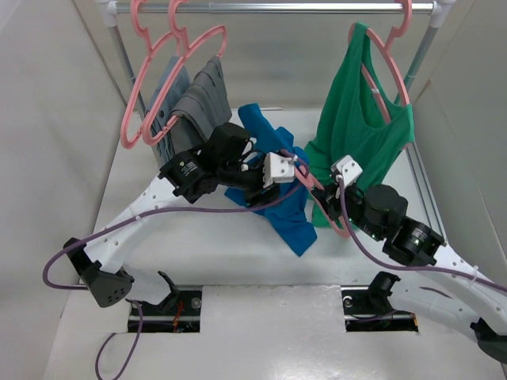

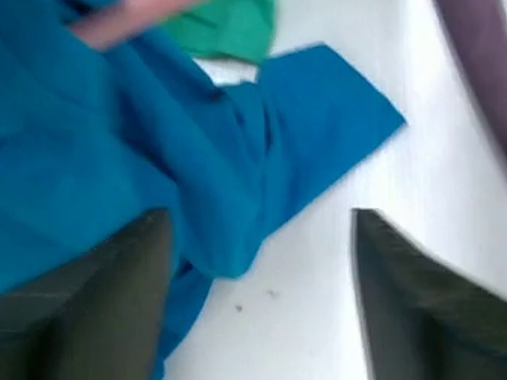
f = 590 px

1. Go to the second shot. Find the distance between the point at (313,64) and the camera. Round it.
around 0.43 m
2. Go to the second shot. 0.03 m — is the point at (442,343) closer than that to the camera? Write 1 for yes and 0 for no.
0
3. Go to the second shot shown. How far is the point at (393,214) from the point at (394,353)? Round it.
around 0.34 m
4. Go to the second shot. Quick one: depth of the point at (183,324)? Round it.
around 0.44 m
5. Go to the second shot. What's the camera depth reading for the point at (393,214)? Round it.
around 0.43 m
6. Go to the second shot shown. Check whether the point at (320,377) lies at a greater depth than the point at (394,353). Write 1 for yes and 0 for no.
1
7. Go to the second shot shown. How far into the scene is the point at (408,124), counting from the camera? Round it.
around 0.43 m
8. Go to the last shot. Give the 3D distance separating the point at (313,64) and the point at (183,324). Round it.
around 0.21 m
